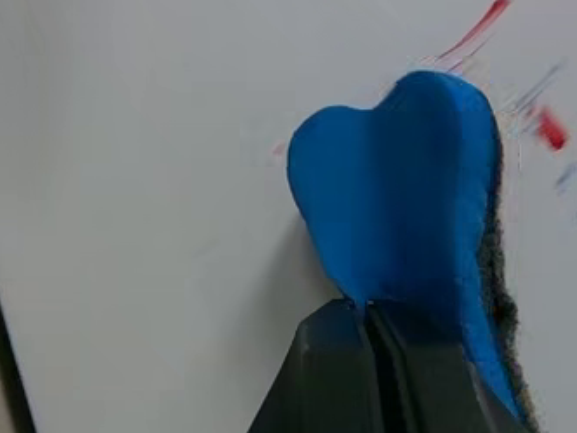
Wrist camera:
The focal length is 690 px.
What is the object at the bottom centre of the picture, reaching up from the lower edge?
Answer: It looks like your dark gripper.
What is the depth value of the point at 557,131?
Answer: Around 108 millimetres
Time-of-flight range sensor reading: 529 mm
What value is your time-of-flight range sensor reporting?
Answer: 529 mm
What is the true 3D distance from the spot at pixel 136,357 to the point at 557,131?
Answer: Around 86 millimetres
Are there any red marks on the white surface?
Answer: Yes, there are red marks on the white surface.
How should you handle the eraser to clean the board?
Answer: Grip firmly, press its dark side flat, and wipe.
